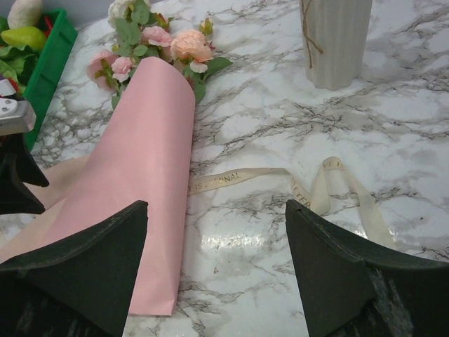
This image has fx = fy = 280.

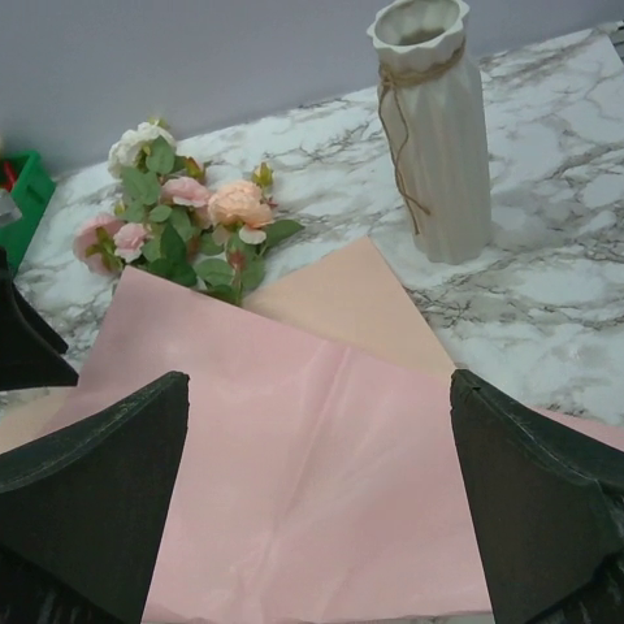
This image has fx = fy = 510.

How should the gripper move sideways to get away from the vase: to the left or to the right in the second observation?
left
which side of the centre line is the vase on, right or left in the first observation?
right
